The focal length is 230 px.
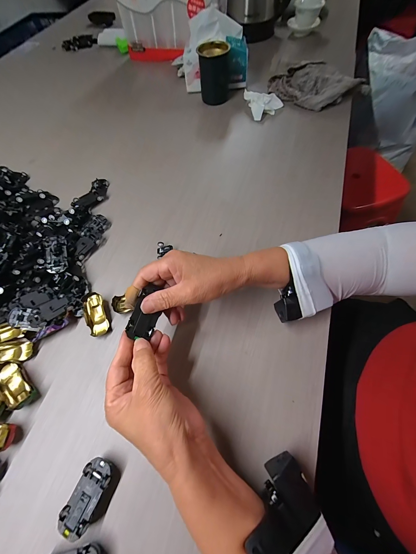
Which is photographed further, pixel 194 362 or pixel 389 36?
pixel 389 36

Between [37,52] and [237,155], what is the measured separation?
0.908 m

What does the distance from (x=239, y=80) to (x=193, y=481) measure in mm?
793

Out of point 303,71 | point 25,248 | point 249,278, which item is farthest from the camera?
point 303,71

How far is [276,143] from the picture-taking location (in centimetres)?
58.8

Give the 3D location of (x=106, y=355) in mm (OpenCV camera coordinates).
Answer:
(-144, 112, 323)

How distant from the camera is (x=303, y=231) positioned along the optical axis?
90.2cm

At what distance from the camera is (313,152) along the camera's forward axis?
23.96 inches

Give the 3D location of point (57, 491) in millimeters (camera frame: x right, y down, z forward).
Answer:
(-170, 242, 256)

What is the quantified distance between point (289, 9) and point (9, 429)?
1165 millimetres

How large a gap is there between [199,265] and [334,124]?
1.889 feet

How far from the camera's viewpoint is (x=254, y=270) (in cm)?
26.9

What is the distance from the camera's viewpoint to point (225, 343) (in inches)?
12.41

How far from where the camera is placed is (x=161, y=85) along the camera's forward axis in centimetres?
62.5

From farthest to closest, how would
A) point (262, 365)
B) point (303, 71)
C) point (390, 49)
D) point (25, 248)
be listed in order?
1. point (390, 49)
2. point (303, 71)
3. point (25, 248)
4. point (262, 365)

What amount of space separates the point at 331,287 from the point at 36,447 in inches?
16.68

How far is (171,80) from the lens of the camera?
630mm

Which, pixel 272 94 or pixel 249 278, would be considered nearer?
pixel 249 278

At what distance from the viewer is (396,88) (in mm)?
784

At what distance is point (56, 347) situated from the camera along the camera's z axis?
0.331m

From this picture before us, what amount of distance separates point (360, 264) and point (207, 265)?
0.651 feet

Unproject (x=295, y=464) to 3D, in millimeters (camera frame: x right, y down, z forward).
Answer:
(87, 188, 227)

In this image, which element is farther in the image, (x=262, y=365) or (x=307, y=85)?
(x=307, y=85)
